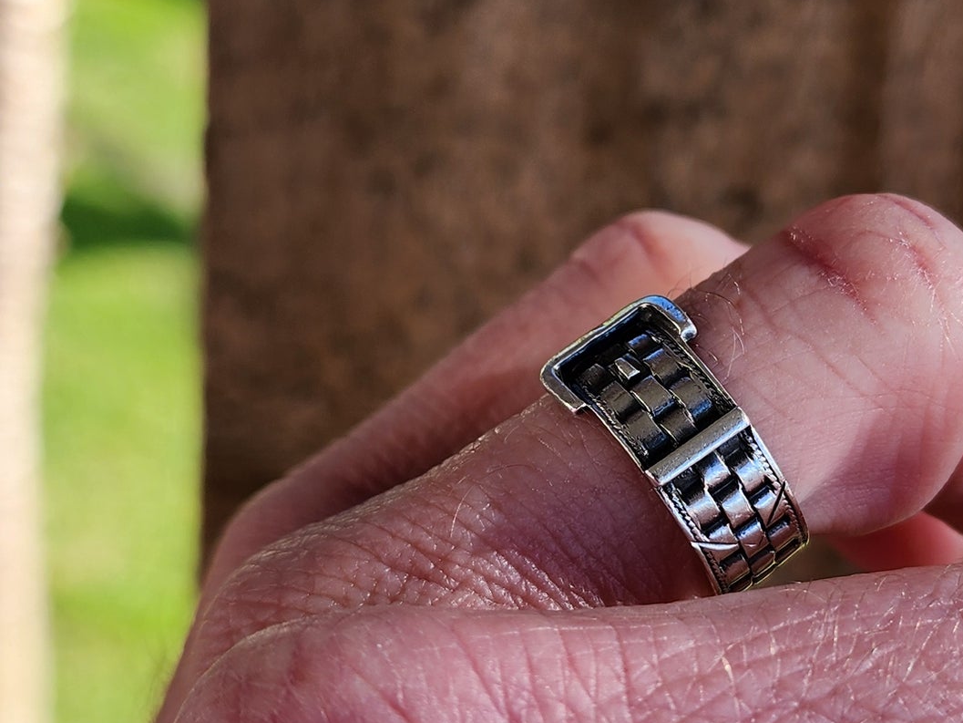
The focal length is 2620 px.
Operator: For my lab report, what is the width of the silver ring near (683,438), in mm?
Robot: 8
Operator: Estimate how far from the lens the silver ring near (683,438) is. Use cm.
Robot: 17
